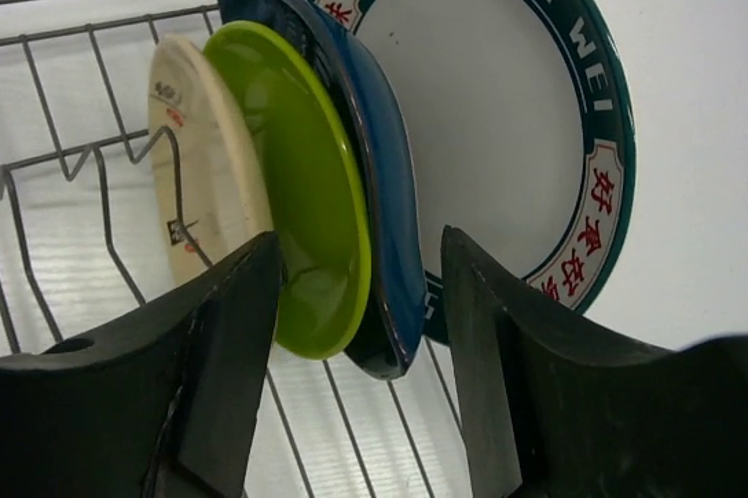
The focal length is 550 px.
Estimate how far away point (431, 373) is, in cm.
33.0
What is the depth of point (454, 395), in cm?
33.2
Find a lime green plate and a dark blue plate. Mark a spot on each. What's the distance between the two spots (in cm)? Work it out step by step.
Lime green plate: at (301, 143), depth ≈ 19.6 cm
Dark blue plate: at (384, 345), depth ≈ 19.9 cm
Offset across the image ≈ 8.0 cm
Depth offset = 19.9 - 19.6 = 0.3 cm
Distance = sqrt(offset across the image^2 + depth offset^2) = sqrt(8.0^2 + 0.3^2) = 8.0 cm
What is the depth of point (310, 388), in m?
0.301
